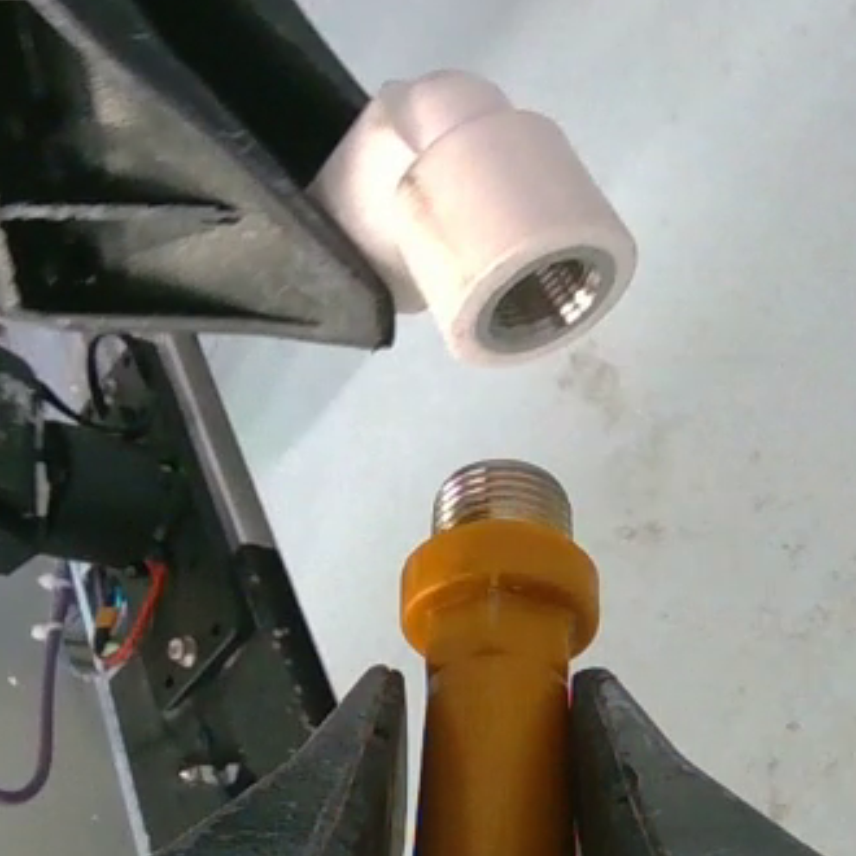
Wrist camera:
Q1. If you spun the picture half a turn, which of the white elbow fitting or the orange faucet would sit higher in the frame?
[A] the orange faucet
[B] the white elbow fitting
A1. A

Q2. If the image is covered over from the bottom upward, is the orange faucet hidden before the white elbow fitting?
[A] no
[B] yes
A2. B

